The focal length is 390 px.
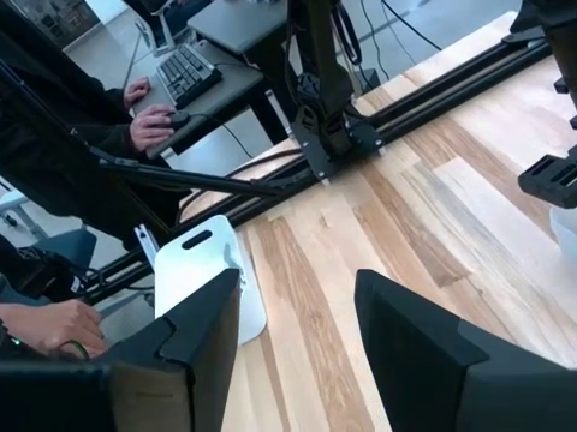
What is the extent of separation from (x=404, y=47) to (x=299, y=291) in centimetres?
249.0

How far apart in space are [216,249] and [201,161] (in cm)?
45.2

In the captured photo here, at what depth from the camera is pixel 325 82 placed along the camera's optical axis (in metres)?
0.561

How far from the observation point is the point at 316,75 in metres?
0.556

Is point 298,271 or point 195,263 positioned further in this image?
point 195,263

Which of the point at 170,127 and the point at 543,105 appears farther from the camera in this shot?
the point at 170,127

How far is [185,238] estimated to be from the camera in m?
0.641

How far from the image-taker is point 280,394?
0.472m

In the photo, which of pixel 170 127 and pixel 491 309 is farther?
pixel 170 127

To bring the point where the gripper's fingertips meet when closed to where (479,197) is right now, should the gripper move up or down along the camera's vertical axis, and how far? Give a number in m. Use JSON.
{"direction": "up", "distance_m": 0.044}

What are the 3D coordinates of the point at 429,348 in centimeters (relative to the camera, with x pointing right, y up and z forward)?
(2.4, -2.3, 6.9)

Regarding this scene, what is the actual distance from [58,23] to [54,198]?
4412 millimetres

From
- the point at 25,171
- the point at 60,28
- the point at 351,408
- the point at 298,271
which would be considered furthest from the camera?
the point at 60,28

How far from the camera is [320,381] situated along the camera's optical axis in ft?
1.512

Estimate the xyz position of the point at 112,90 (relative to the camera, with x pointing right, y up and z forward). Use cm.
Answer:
(-59.1, 42.1, 126.8)

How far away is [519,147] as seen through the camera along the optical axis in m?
0.559

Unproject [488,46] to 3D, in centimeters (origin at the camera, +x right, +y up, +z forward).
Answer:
(36.3, 31.0, 73.4)

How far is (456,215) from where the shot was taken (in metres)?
0.531

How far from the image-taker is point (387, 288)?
0.092 m

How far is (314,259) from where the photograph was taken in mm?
588

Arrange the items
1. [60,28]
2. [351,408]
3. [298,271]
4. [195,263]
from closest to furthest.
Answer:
[351,408] < [298,271] < [195,263] < [60,28]

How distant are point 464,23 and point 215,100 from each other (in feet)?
7.171

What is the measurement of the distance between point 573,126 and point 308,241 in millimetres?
358

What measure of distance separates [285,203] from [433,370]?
63.7cm

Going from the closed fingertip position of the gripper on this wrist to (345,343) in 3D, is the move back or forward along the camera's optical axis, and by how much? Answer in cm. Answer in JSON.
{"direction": "forward", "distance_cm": 36.9}

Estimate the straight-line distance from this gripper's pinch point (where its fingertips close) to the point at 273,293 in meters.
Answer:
0.481

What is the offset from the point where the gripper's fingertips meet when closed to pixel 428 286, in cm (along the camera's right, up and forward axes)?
(16.5, -6.6, 37.2)
